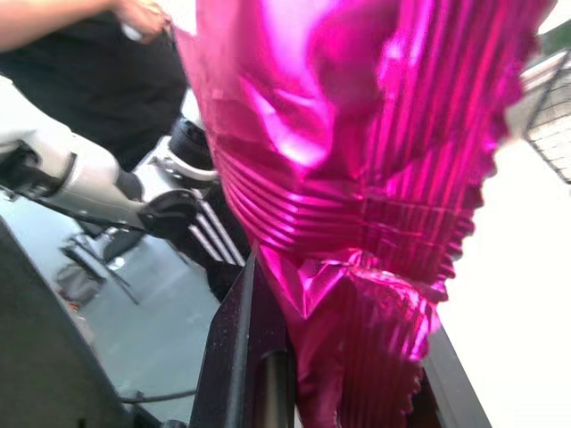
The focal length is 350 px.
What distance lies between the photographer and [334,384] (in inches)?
2.49

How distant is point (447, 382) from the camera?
0.216 ft

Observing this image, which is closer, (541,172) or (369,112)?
(369,112)

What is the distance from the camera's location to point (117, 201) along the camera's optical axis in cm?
31.0

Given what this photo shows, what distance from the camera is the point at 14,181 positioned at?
0.844 ft

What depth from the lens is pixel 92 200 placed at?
298 mm

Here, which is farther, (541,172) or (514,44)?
(541,172)

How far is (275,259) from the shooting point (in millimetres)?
61

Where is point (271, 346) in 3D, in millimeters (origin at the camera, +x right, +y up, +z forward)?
(-2, -23, 62)

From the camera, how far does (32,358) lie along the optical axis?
207mm

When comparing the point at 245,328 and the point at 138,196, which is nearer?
the point at 245,328

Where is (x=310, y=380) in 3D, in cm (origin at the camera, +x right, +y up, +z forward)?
(0.5, -3.0, 6.3)

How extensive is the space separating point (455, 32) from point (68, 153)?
30.5 cm

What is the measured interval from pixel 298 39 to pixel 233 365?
5.5cm

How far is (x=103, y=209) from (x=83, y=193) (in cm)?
2.4

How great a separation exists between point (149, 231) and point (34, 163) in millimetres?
114

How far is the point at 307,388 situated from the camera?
0.064 metres
